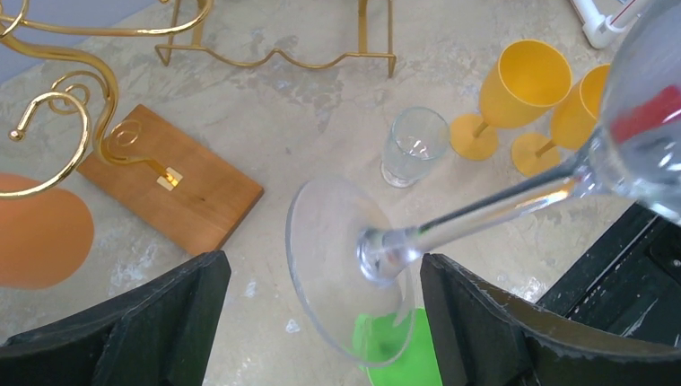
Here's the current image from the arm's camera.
Q: Okay, pixel (230, 34) versus pixel (407, 372): which one's closer to the camera? Reply in plain English.
A: From the camera's viewpoint, the closer of pixel (230, 34) and pixel (407, 372) is pixel (407, 372).
Q: Pixel (607, 232) is it farther from camera than pixel (180, 302)?
A: yep
Q: What's the straight distance from pixel (205, 99) over to pixel (198, 302)? Reply in plain English.
A: The direct distance between pixel (205, 99) and pixel (198, 302) works out to 501 millimeters.
